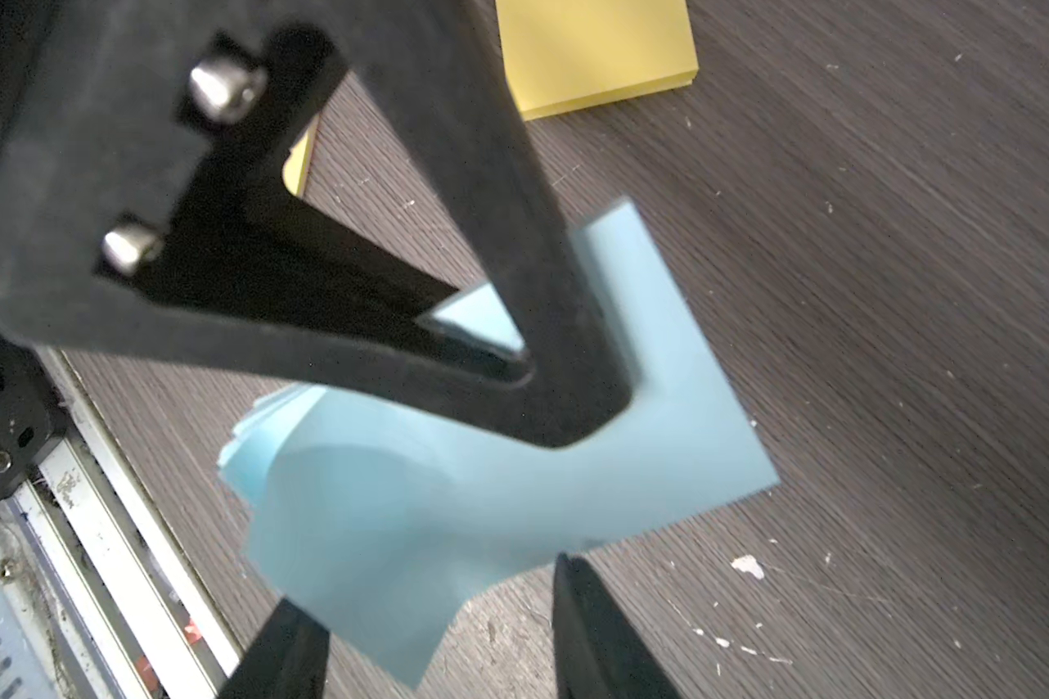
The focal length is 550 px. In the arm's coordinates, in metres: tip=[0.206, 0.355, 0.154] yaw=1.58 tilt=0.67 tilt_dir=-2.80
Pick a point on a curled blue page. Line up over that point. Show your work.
Curled blue page: at (409, 508)
Going straight down, the gripper lands at: (457, 584)
Offset right in the picture ≈ -0.006 m
Offset up in the picture ≈ 0.013 m
Picture right, in the arm's axes = (cos(yaw), sin(yaw)) = (cos(1.58), sin(1.58)) = (-0.009, 1.000)
Picture up, in the arm's axes = (-sin(yaw), cos(yaw)) = (-1.000, -0.009)
Move = offset right × picture right + offset up × picture up = -0.006 × (-0.009, 1.000) + 0.013 × (-1.000, -0.009) = (-0.013, -0.006) m
Target = tip + move = (0.206, 0.355) + (-0.013, -0.006) = (0.193, 0.349) m
Length of the move = √((-0.013)² + (-0.006)²) = 0.014 m
Already lined up (within 0.02 m)? 0.014 < 0.02, so yes
